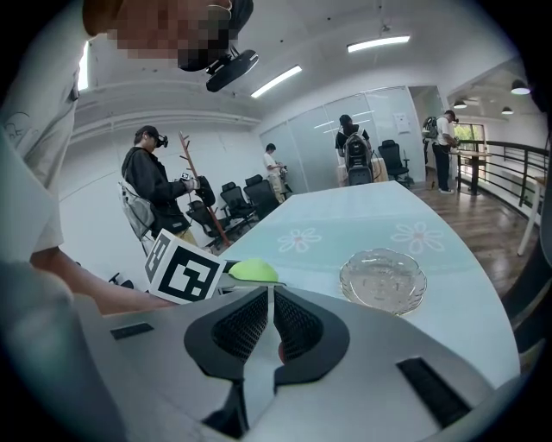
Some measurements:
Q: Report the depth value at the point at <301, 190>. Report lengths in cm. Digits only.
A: 386.8
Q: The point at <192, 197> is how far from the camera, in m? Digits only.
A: 2.417
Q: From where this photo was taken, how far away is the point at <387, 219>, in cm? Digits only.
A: 35.9
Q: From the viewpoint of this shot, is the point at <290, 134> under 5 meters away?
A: yep
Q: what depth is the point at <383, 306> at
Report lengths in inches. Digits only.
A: 5.8
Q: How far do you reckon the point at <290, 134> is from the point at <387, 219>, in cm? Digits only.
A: 378.8
